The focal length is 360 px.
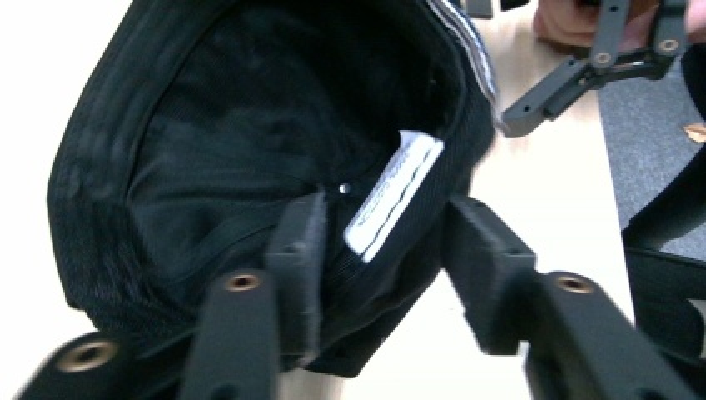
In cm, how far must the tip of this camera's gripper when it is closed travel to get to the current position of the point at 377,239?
1.2

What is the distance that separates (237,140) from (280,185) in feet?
0.12

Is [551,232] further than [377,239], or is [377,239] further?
[551,232]

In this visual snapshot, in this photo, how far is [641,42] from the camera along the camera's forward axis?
0.16m

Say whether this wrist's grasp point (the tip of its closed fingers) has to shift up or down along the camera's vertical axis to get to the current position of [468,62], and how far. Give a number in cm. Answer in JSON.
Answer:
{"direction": "up", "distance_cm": 4.6}

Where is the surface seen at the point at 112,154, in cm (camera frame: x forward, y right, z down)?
(18.5, -12.4, -2.4)

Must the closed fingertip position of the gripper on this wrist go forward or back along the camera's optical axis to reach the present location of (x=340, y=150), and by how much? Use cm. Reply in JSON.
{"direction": "forward", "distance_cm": 9.3}

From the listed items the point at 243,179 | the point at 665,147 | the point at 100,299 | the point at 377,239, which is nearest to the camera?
the point at 377,239

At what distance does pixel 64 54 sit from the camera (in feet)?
0.85

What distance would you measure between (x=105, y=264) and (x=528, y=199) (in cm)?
23.2

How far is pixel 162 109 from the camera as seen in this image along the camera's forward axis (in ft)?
0.63

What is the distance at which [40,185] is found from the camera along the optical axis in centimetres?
21.3

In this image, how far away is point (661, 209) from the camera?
40.5 centimetres

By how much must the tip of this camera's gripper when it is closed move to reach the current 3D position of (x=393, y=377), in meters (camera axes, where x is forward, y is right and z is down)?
(0.059, 0.010, 0.078)

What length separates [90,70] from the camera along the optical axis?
0.25 meters

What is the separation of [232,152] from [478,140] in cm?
14.5

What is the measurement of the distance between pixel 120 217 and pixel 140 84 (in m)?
0.07

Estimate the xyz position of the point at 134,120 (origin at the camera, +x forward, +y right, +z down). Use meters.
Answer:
(0.187, -0.114, -0.041)

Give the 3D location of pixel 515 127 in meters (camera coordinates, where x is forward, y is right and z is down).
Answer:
(0.168, 0.076, -0.034)

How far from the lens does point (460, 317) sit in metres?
0.19

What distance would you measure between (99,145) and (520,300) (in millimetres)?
202

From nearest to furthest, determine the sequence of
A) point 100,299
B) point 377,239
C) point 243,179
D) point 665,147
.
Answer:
point 377,239 → point 100,299 → point 243,179 → point 665,147

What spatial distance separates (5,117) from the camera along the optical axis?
235 millimetres

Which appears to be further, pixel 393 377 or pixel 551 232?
pixel 551 232

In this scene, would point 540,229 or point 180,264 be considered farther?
point 540,229

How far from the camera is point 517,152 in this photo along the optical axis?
0.23 metres

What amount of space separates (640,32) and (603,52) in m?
0.02
